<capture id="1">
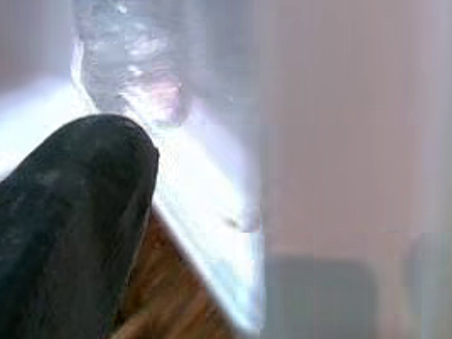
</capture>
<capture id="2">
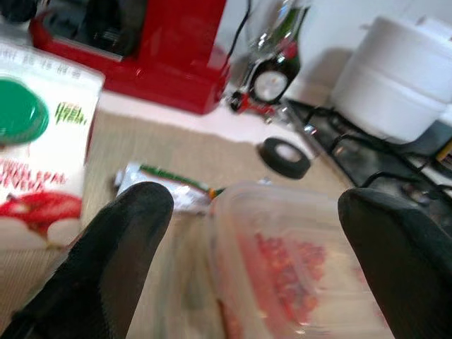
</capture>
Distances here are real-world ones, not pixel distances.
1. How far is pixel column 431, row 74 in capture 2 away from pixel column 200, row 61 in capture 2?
0.354 m
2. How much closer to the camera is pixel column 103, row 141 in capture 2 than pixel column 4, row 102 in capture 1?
0.288 m
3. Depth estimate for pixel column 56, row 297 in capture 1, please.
0.071 m
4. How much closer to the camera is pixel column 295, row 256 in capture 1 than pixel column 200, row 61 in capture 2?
0.175 m
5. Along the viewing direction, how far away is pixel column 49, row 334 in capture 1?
0.071 m
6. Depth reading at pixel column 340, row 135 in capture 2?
0.511 m
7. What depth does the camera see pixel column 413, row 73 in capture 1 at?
0.172 m
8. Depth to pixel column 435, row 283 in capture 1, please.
0.190 m
